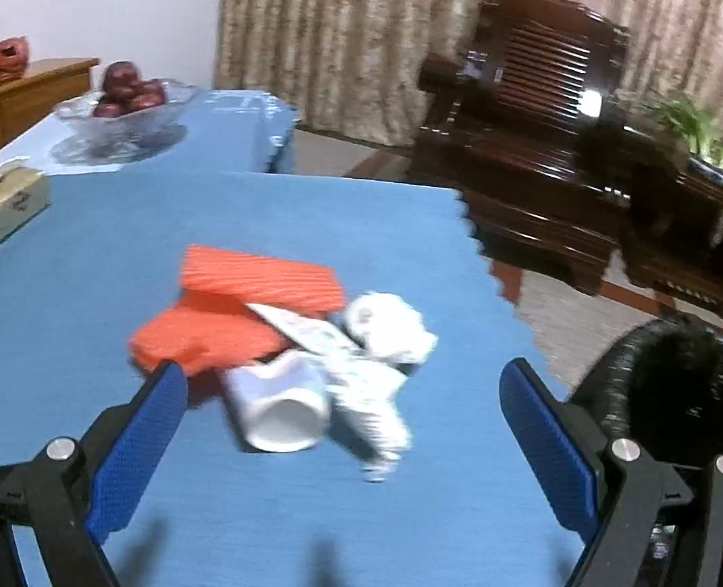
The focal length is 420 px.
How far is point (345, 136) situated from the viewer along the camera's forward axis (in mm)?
2265

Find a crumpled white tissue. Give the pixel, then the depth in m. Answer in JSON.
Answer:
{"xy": [389, 325], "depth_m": 0.304}

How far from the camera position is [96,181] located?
1.592 ft

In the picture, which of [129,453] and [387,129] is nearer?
[129,453]

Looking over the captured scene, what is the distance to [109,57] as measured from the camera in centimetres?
147.7

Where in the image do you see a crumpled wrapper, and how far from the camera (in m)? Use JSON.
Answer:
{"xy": [375, 413], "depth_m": 0.256}

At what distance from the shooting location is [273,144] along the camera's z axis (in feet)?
3.08

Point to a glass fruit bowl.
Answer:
(128, 122)

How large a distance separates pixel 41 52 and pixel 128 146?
130.6cm

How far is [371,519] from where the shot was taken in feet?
0.74

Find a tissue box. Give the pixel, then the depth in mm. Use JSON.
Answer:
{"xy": [4, 210], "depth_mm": 353}

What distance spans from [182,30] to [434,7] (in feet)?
4.58

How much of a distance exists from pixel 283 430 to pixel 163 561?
115 mm

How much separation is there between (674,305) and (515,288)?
784mm

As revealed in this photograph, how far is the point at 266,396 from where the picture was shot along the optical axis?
238 millimetres

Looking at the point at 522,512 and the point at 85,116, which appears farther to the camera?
the point at 85,116

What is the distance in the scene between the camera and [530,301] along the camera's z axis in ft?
4.08

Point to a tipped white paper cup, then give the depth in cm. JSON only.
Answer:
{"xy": [281, 406], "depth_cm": 23.7}

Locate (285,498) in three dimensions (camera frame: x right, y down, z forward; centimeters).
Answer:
(-4.4, 12.7, 23.0)

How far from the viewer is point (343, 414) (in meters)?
0.26

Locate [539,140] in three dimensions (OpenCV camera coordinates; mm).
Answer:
(756, -628, 1552)

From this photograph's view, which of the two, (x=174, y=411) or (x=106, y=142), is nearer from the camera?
(x=174, y=411)
